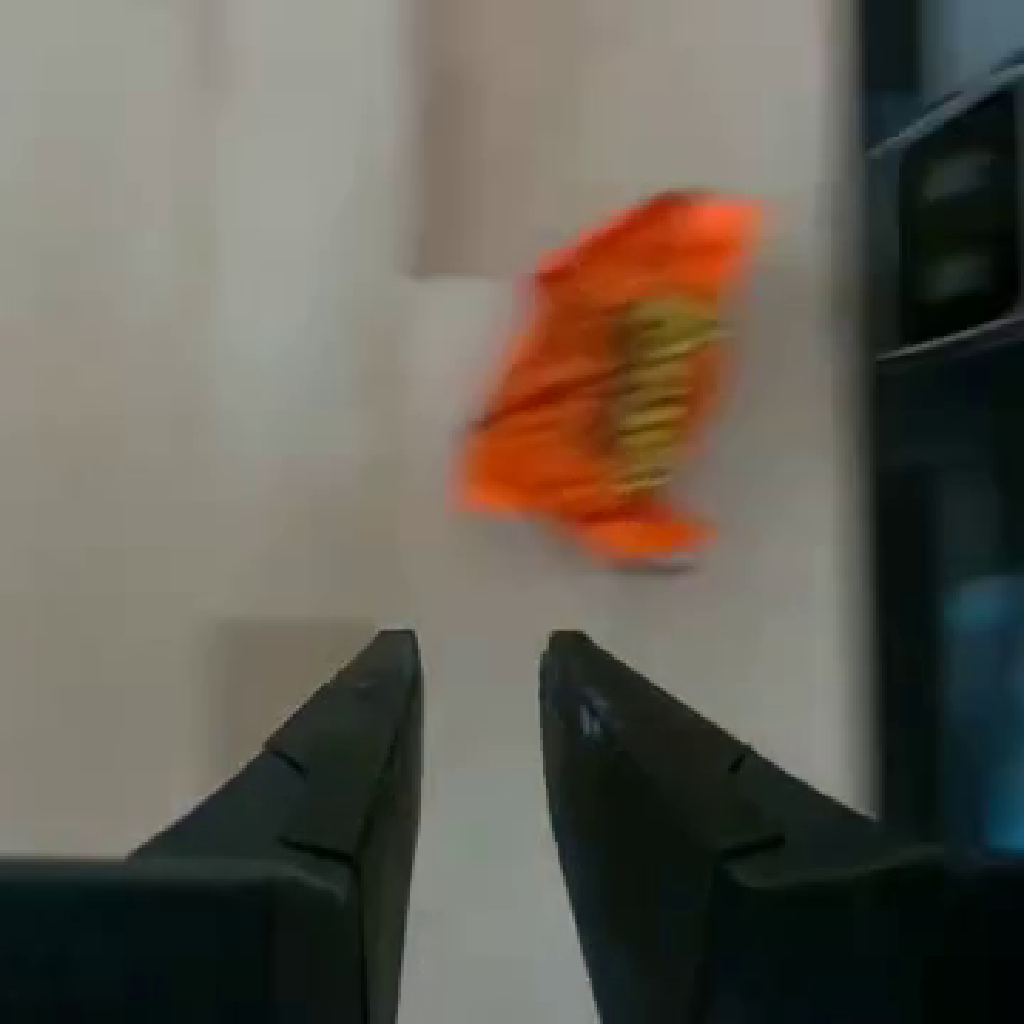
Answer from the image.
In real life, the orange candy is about 64 mm long.
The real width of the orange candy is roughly 42 mm.
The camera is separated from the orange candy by 172 mm.
